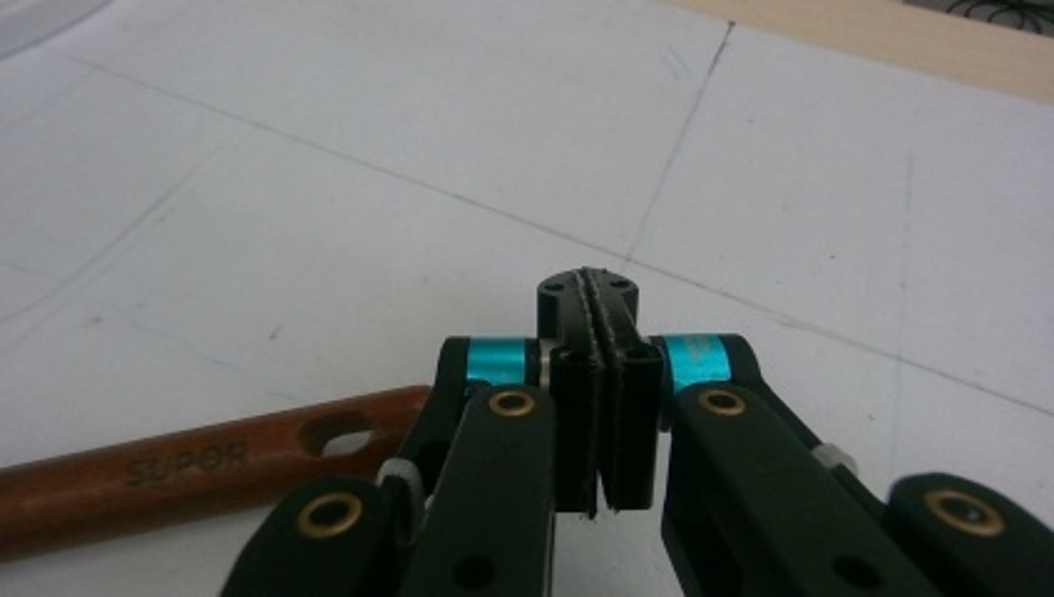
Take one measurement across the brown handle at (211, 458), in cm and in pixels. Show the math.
Physical size ≈ 1.7 cm
Edge pixels: (205, 428), (222, 511)
Size in the image = √((222 − 205)² + (511 − 428)²) = 85 px
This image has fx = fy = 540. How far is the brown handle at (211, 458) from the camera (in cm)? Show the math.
Depth = focal length × physical size ÷ size in the image = 540 × 1.7 ÷ 85 = 10.8 cm
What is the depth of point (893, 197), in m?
0.165
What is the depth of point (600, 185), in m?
0.165
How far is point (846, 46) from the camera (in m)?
0.207
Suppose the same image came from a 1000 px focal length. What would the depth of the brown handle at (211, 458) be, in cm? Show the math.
Depth = focal length × physical size ÷ size in the image = 1000 × 1.7 ÷ 85 = 20.0 cm
